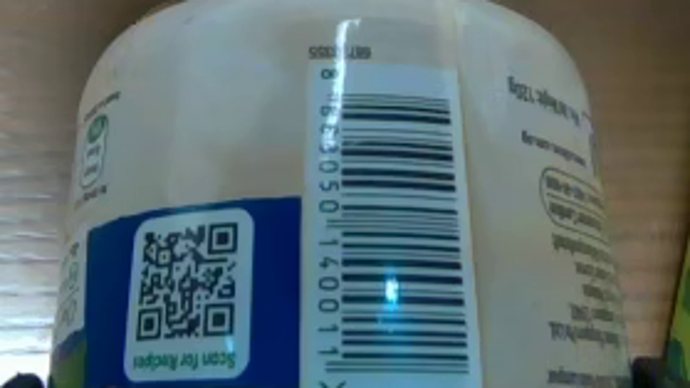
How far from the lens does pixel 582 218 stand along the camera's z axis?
8.2 cm

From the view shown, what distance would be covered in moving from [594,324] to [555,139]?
1.9 centimetres

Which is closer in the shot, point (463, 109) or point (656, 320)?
point (463, 109)

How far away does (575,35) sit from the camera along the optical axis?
0.529ft

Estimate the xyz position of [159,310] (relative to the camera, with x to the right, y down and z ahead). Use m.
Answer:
(-0.017, 0.010, 0.072)

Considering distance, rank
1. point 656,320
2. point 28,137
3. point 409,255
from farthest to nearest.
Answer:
point 656,320, point 28,137, point 409,255

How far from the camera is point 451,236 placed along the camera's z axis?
72mm

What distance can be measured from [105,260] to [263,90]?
0.073 feet

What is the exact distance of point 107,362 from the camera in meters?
0.07

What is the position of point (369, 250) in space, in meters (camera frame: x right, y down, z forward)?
(0.002, 0.005, 0.070)

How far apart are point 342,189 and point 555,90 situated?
0.03 meters

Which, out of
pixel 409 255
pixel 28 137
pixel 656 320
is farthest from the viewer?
pixel 656 320

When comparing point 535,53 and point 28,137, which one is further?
point 28,137

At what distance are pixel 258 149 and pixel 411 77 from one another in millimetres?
16

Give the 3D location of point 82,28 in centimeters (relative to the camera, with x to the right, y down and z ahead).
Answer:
(-4.7, -3.0, 14.2)

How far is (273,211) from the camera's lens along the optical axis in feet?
0.23

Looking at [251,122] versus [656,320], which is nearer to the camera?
[251,122]

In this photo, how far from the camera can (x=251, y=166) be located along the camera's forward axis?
2.83 inches

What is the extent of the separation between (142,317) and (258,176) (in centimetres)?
1.6

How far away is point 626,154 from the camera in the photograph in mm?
165

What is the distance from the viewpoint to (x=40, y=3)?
14.0 cm

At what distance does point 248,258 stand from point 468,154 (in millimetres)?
22

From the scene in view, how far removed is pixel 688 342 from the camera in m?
0.16
